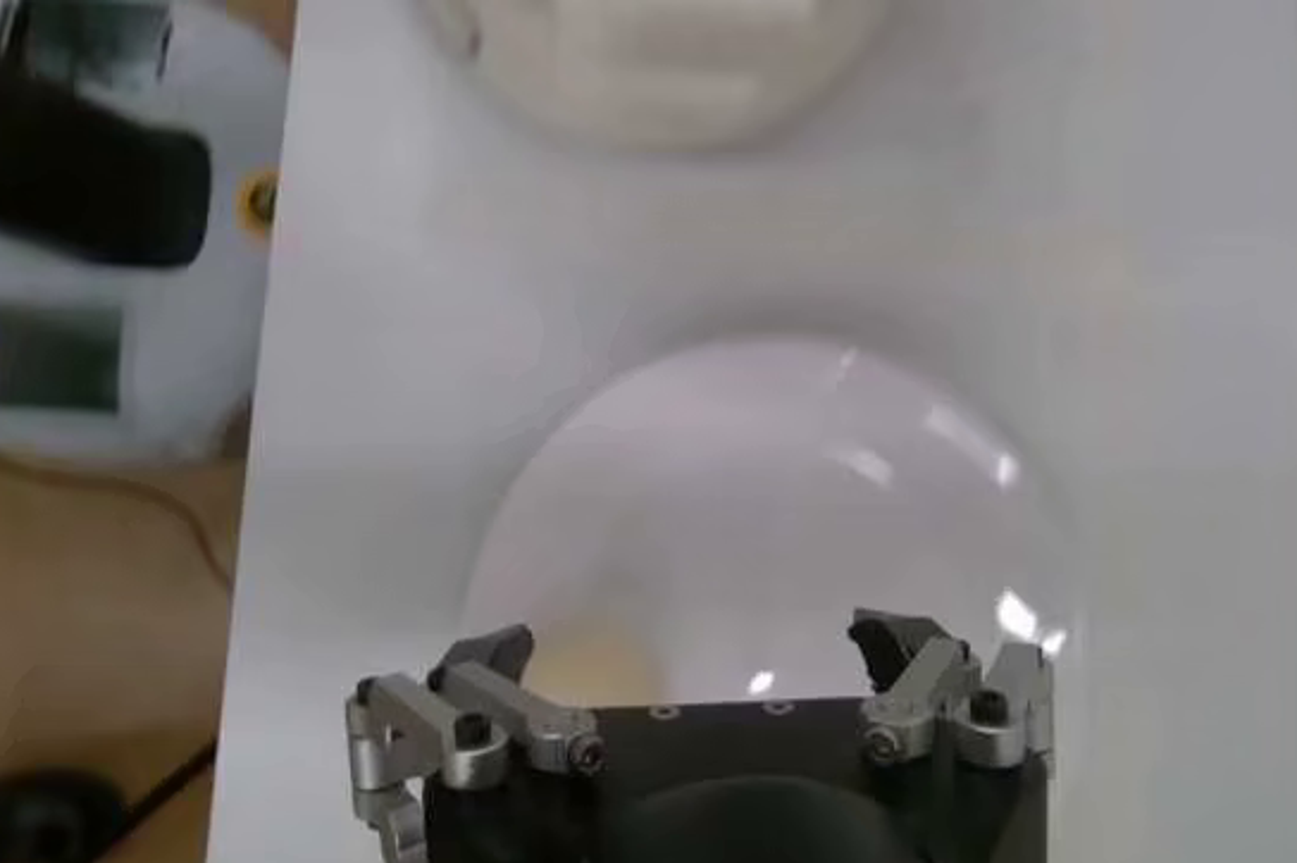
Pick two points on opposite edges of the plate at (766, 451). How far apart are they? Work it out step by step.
Physical size ≈ 29.5 cm
Edge pixels: (493, 530), (1043, 506)
Size in the image = √((1043 − 493)² + (530 − 506)²) = 551 px
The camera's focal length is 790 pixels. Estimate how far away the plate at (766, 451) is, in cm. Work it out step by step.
Distance = focal length × physical size / size in the image = 790 × 29.5 / 551 = 42.3 cm
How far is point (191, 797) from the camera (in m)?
1.060
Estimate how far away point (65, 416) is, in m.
0.851
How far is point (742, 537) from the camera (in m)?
0.410
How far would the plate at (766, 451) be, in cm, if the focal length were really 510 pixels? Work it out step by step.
Distance = focal length × physical size / size in the image = 510 × 29.5 / 551 = 27.3 cm
